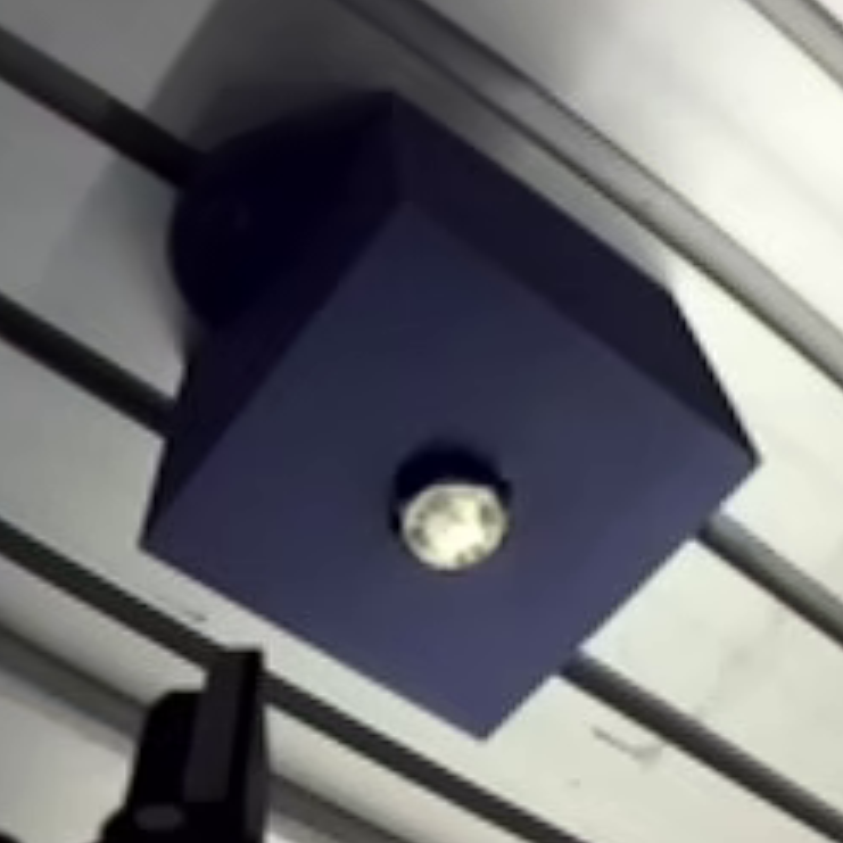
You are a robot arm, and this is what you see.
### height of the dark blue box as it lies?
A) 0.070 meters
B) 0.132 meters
A)

